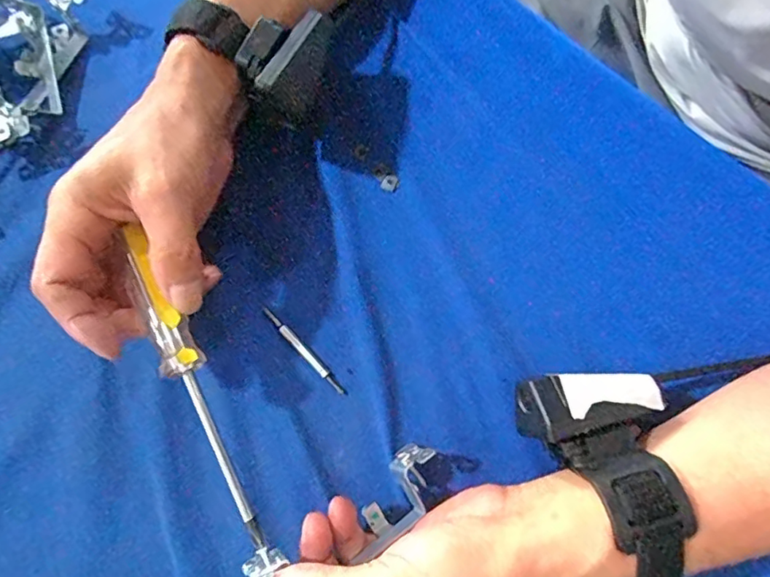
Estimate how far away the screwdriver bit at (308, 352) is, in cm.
32.2
